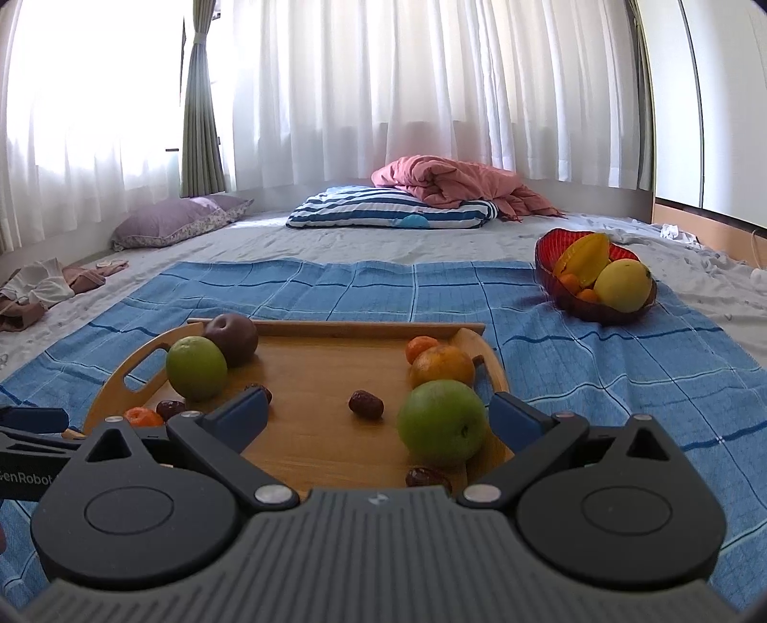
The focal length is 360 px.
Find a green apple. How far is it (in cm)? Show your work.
Position in the image: (440, 420)
Opposite edges: (408, 448), (478, 396)
Size in pixels = √((478 − 408)² + (448 − 396)²) = 87 px
Real size ≈ 5.5 cm
Distance from the camera = focal length × real size ÷ size in pixels = 360 × 5.5 ÷ 87 = 22.8 cm
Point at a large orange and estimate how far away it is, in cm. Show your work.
Position in the image: (440, 362)
Opposite edges: (411, 366), (473, 365)
Size in pixels = √((473 − 411)² + (366 − 365)²) = 62 px
Real size ≈ 5.1 cm
Distance from the camera = focal length × real size ÷ size in pixels = 360 × 5.1 ÷ 62 = 29.6 cm
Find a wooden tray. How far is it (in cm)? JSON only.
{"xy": [312, 442], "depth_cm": 25.8}
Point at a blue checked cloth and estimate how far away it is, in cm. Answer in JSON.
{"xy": [675, 366], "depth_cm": 30.9}
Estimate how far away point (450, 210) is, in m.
1.11
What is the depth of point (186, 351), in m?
0.29
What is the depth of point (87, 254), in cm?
104.2
